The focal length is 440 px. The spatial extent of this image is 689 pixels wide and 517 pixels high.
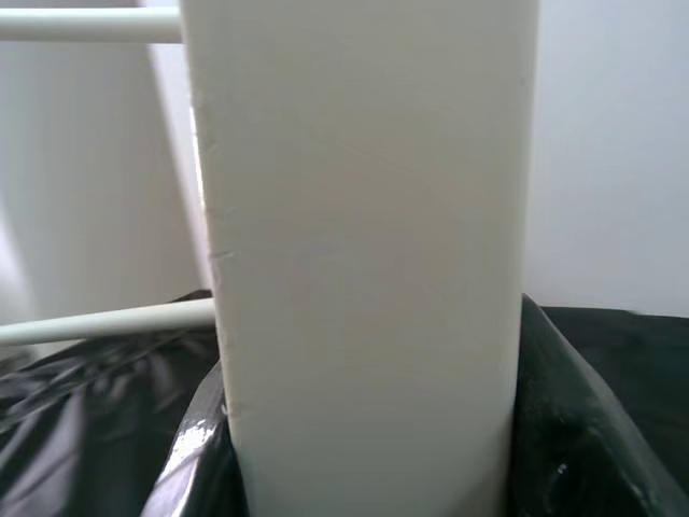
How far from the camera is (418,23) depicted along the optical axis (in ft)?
0.170

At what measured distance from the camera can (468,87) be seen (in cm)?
5.5

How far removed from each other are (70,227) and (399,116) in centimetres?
94.1

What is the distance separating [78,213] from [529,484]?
94.8cm

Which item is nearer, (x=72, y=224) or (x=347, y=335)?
(x=347, y=335)

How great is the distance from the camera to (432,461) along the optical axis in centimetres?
6.1

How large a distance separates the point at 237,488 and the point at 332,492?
0.52 inches

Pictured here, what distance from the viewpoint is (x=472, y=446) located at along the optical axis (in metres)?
0.060

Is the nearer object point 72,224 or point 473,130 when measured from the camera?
point 473,130

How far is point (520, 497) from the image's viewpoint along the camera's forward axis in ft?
0.191

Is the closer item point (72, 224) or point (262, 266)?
point (262, 266)

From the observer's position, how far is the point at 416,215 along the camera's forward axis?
0.056m

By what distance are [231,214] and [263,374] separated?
2.2cm

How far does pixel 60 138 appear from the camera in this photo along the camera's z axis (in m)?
0.819

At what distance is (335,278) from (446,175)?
19 millimetres

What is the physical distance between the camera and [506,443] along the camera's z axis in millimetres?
60

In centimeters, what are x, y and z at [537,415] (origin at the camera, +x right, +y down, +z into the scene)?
(2.5, 2.1, 5.5)

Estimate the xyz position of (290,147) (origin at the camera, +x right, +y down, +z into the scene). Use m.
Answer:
(-0.007, -0.013, 0.055)

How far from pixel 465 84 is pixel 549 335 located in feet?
0.124

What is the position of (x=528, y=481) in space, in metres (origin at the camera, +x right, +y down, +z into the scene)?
(0.024, 0.030, 0.057)

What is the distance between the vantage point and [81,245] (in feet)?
2.750
